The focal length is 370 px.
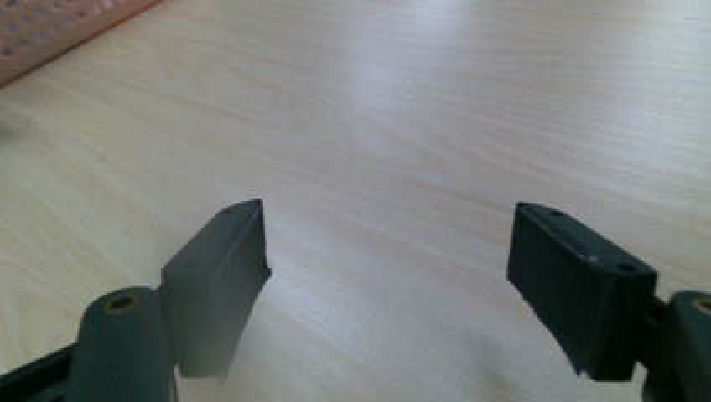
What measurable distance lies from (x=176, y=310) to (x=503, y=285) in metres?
0.122

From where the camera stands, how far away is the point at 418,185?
0.186 meters

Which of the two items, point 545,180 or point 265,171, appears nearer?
point 545,180

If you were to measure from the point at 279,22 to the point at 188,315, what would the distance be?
327 mm

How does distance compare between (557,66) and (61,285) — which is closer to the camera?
(61,285)

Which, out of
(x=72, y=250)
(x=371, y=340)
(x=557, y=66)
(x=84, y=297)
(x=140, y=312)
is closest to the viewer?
(x=140, y=312)

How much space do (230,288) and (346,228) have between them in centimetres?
10.2

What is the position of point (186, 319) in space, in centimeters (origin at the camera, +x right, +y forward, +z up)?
(-3.2, 6.8, -2.2)

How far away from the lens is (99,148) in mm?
253

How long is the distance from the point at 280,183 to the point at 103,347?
0.152 meters

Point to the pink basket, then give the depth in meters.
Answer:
(51,32), 0.355 meters

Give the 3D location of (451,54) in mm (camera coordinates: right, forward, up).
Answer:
(69, 257, 103)

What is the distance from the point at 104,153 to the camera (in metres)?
0.248

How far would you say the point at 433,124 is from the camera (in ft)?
0.699

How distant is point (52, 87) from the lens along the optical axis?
32.7 cm

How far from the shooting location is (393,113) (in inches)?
8.87

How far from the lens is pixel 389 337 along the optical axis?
0.140 metres

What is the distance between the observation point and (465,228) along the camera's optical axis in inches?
6.51
